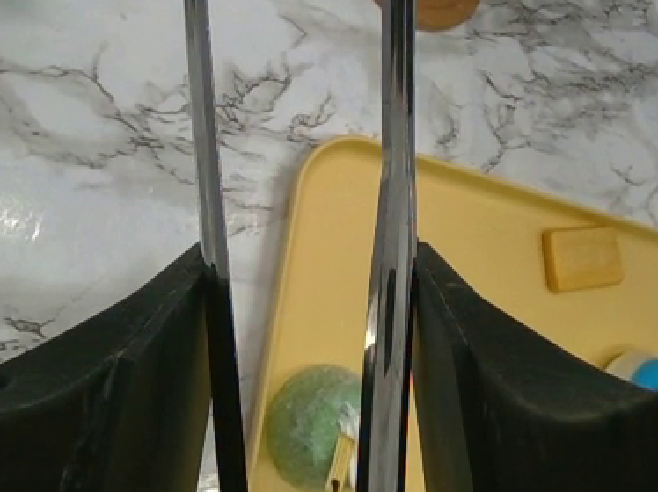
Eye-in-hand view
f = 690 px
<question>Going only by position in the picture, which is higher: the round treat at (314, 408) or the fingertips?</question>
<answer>The fingertips.</answer>
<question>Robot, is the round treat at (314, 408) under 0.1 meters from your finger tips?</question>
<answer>No.</answer>
